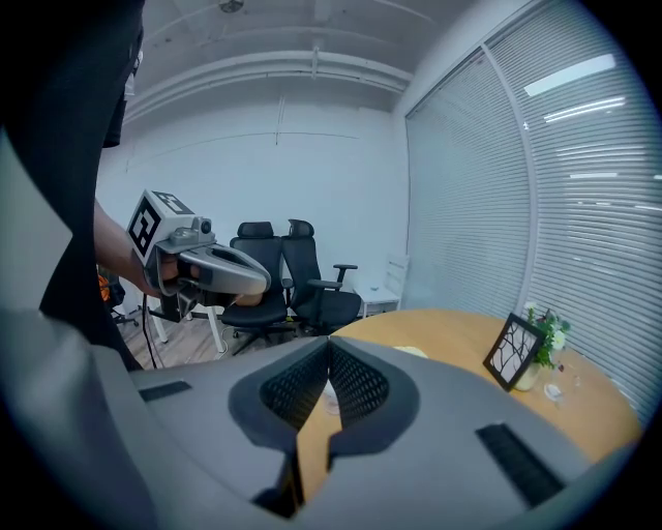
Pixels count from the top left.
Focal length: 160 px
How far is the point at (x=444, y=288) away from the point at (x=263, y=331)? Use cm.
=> approximately 153.7 cm
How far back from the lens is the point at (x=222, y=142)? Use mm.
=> approximately 1298 mm
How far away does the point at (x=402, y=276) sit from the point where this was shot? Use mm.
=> approximately 1495 mm
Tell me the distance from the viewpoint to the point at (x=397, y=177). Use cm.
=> approximately 153.7 cm
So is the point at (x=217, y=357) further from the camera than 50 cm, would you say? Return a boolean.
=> true
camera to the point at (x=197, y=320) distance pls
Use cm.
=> approximately 153.2 cm
